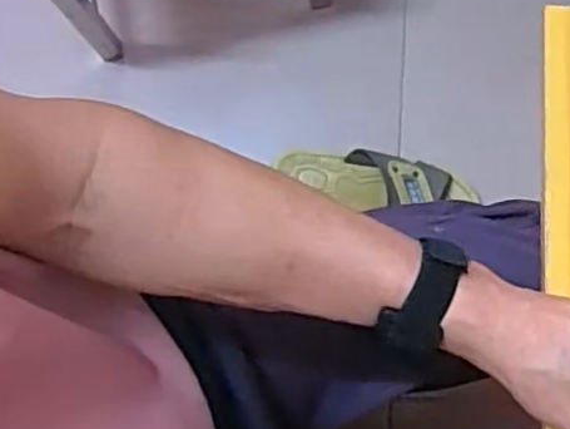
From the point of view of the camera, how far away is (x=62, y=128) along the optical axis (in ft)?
1.215

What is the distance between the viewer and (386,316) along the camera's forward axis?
42.1 cm

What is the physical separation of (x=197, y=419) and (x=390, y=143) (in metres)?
0.561

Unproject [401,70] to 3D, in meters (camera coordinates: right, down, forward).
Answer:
(0.147, -0.181, 0.978)

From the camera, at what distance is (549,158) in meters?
0.482

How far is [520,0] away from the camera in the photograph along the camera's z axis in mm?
976

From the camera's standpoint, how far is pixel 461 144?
0.931 m

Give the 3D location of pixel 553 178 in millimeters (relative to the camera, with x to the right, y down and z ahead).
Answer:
(169, -22, 481)

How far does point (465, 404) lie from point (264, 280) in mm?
279

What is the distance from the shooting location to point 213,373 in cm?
53.7

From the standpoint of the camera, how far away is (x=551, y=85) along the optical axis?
484 millimetres

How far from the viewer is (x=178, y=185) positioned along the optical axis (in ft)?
1.292

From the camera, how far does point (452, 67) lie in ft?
3.173

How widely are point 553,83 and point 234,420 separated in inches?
11.66

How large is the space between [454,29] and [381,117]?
150 millimetres

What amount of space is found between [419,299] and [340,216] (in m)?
0.060

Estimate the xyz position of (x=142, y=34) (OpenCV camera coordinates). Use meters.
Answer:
(-0.186, -0.239, 1.056)
